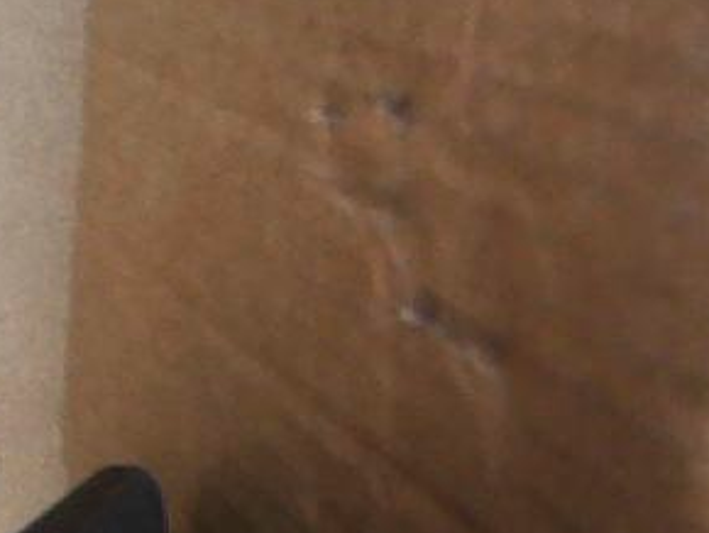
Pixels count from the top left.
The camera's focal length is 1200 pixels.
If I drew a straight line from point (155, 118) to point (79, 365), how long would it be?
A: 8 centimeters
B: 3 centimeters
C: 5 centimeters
C: 5 centimeters

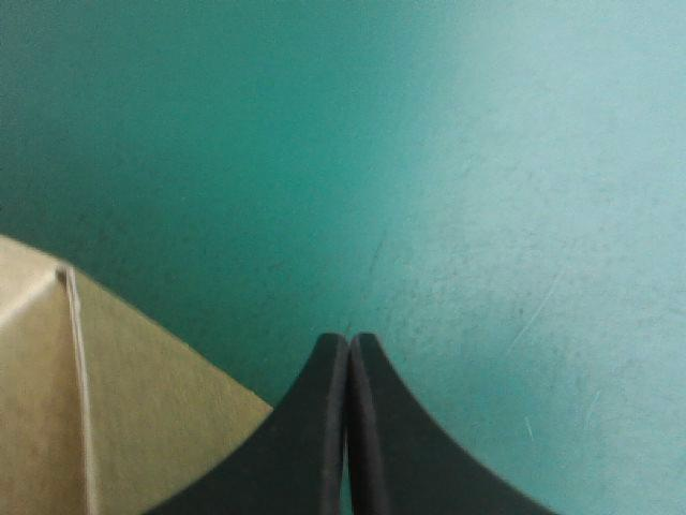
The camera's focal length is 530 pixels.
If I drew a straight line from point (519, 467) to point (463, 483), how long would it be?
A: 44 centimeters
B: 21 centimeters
B: 21 centimeters

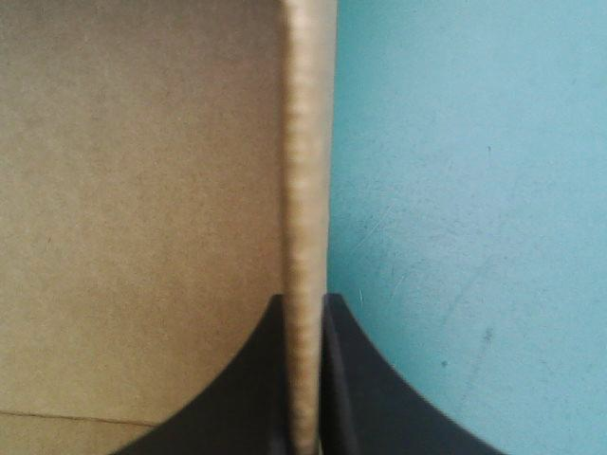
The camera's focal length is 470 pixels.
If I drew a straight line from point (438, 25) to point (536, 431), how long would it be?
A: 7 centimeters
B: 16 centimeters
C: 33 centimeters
C: 33 centimeters

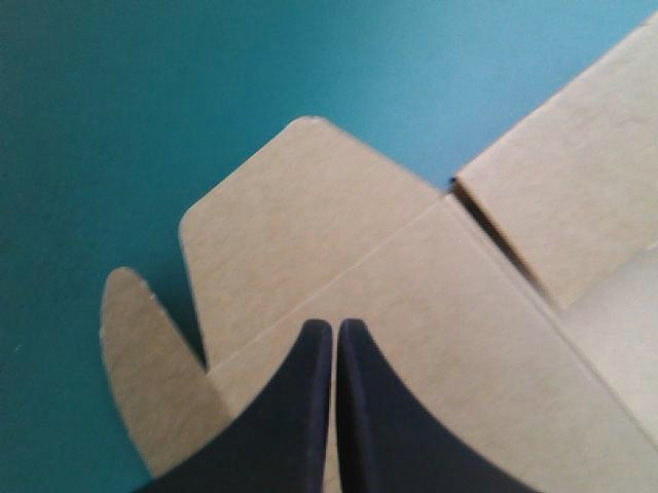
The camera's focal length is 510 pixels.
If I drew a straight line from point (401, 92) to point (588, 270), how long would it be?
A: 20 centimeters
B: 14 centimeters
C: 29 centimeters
A: 20 centimeters

